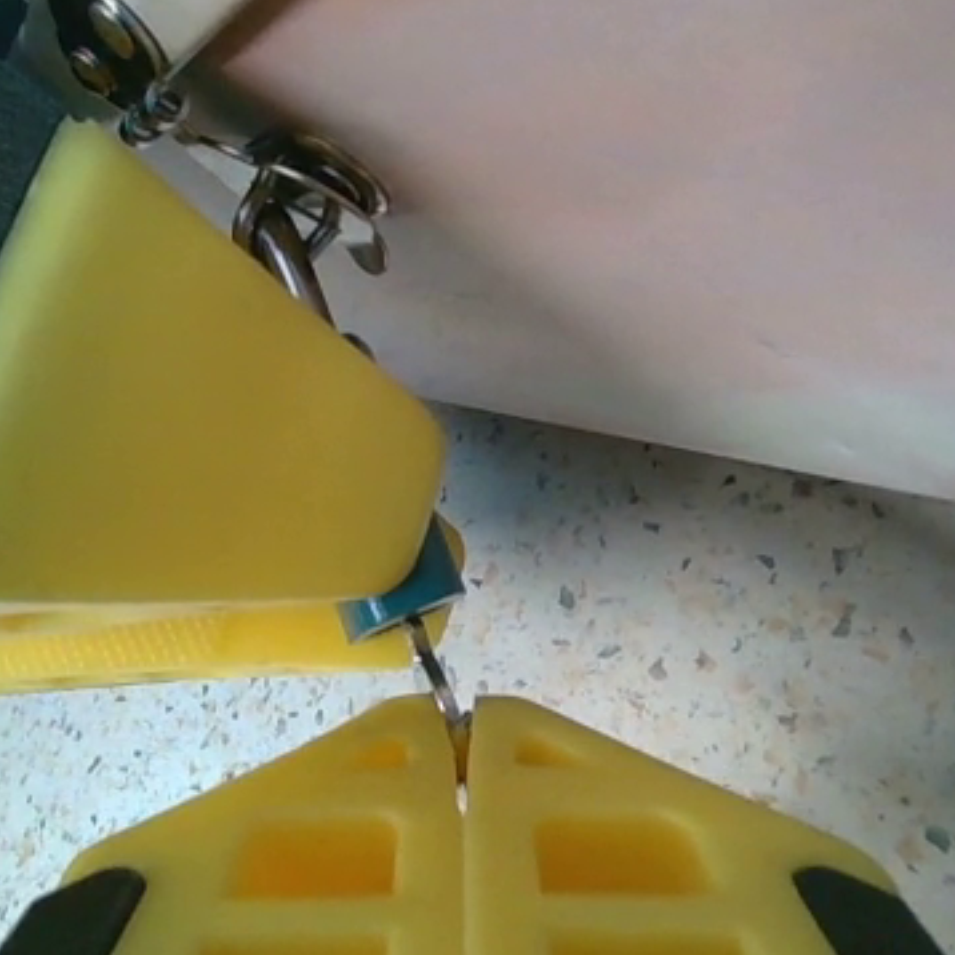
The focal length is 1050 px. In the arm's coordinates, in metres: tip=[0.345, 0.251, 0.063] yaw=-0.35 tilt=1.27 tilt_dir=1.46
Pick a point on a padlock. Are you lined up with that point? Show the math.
Padlock: at (417, 582)
Going straight down, the gripper lands at: (465, 755)
Error right in the picture ≈ 0.007 m (measured parallel to the ground, though from here the point appears left of the landing spot)
Error up in the picture ≈ 0.008 m
Picture right, in the arm's axes = (cos(yaw), sin(yaw)) = (cos(-0.35), sin(-0.35)) = (0.939, -0.343)
Picture up, in the arm's axes = (-sin(yaw), cos(yaw)) = (0.343, 0.939)
Move = error right · picture right + error up · picture up = 0.007 · (0.939, -0.343) + 0.008 · (0.343, 0.939) = (0.009, 0.005) m
New position = tip + move = (0.345, 0.251) + (0.009, 0.005) = (0.354, 0.256) m
Distance to move = √(0.009² + 0.005²) = 0.010 m
Lined up (within 0.02 m)? 0.010 < 0.02, so yes
